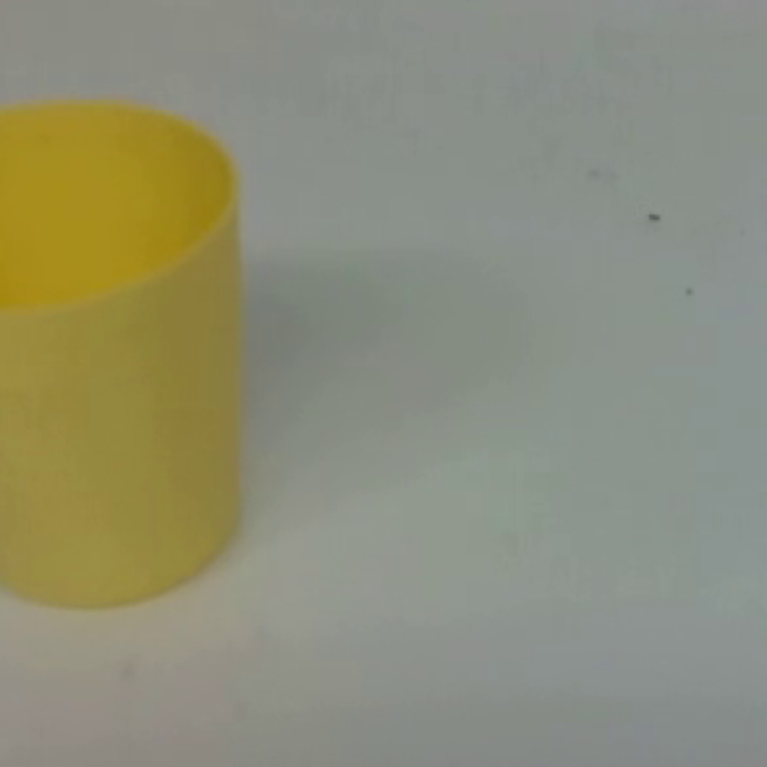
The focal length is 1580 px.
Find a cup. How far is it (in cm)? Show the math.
Location: (30, 260)
Edge pixels: (30, 106), (30, 598)
Size in the image = 598 - 106 = 492 px
Actual size: about 10.2 cm
Depth = focal length * actual size / size in the image = 1580 * 10.2 / 492 = 32.8 cm
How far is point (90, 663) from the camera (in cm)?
30.5
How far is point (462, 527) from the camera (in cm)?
32.8
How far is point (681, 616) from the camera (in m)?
0.306
